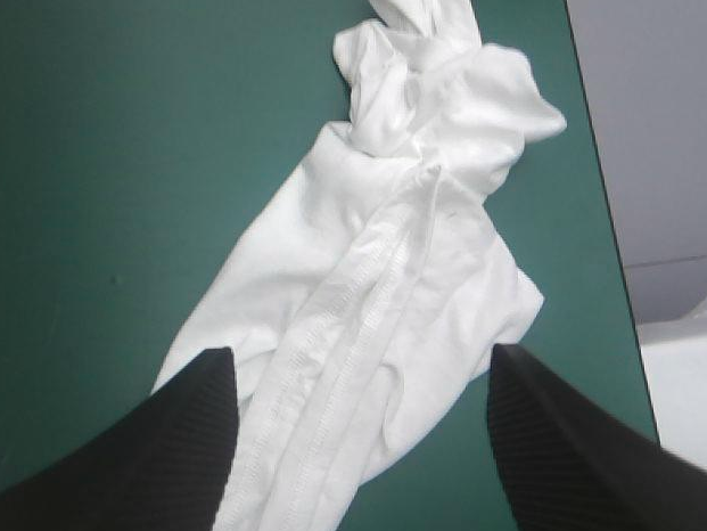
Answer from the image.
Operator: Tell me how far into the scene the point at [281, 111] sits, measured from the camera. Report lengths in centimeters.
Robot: Approx. 38.4cm.
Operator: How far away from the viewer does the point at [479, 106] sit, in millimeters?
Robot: Approx. 359mm.
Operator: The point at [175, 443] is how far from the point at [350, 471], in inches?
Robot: Approx. 10.3in.
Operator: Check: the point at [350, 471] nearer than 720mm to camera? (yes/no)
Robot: Yes.
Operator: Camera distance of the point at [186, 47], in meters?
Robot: Approx. 0.382m.
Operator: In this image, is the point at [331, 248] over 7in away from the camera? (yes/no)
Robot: Yes.
